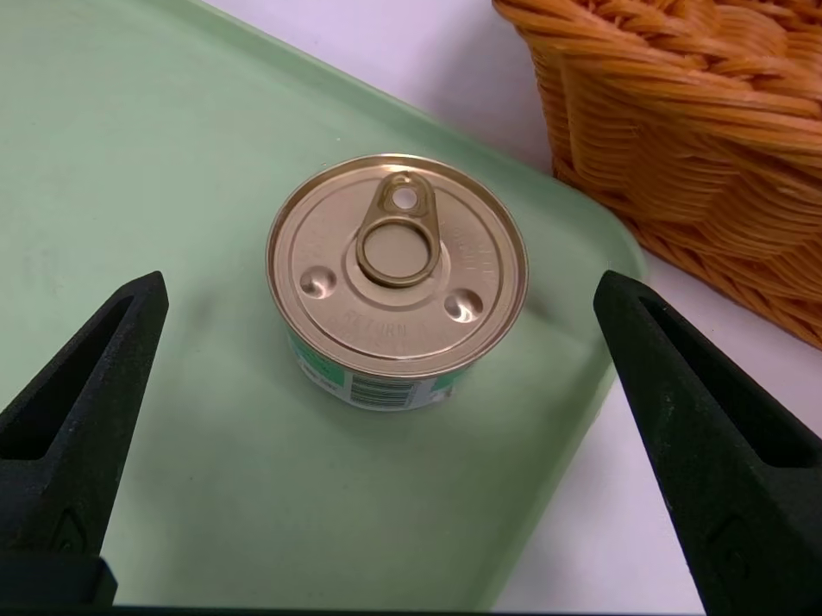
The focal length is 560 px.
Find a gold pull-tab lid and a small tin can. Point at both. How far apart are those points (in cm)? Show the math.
Gold pull-tab lid: pixel (404, 205), depth ~ 14.6 cm
Small tin can: pixel (397, 248), depth ~ 14.2 cm
Offset in the image plane ~ 1.2 cm
Depth offset = 14.6 - 14.2 = 0.4 cm
Total distance = sqrt(offset in the image plane**2 + depth offset**2) = sqrt(1.2**2 + 0.4**2) = 1.3 cm
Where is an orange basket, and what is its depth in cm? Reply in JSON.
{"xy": [711, 96], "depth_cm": 10.4}
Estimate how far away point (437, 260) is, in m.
0.139
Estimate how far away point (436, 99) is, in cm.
22.7
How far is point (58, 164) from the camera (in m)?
0.208
